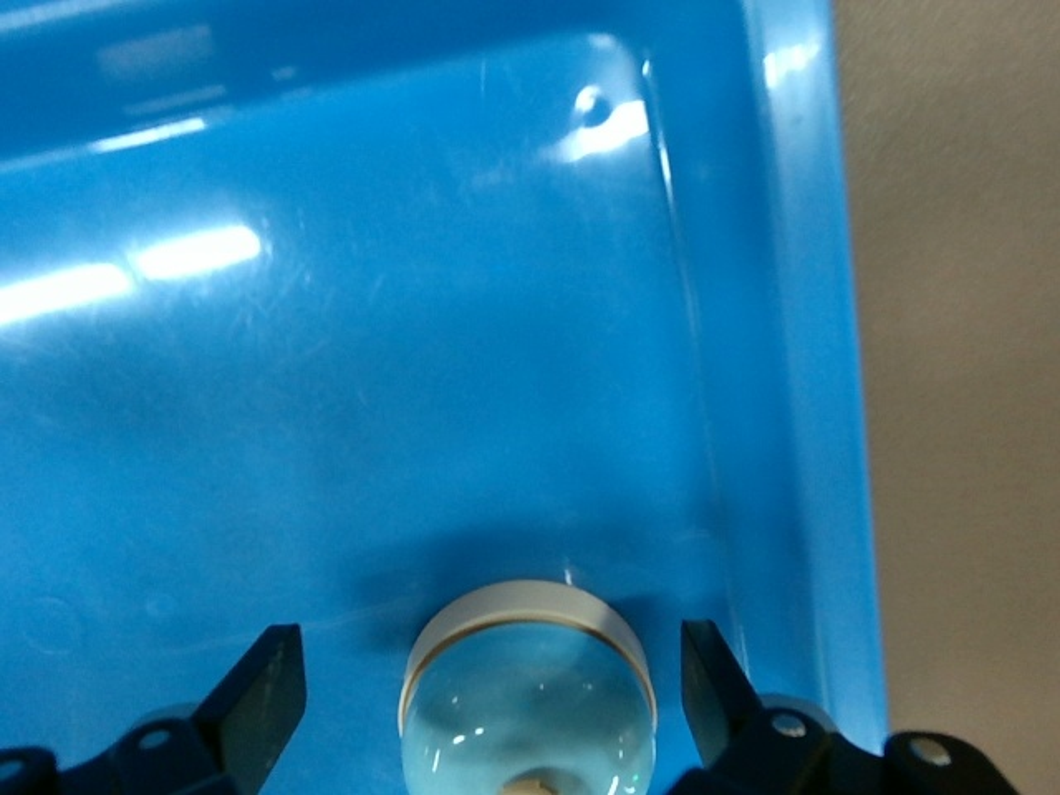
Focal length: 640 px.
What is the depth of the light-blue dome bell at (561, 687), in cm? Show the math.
True size: about 6.0 cm
Endpoints: (403, 687), (653, 687)
Size in the image = 653 - 403 = 250 px
Distance from the camera = focal length * true size / size in the image = 640 * 6.0 / 250 = 15.4 cm
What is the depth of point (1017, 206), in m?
0.141
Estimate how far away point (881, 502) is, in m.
0.158
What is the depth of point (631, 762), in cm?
14.2
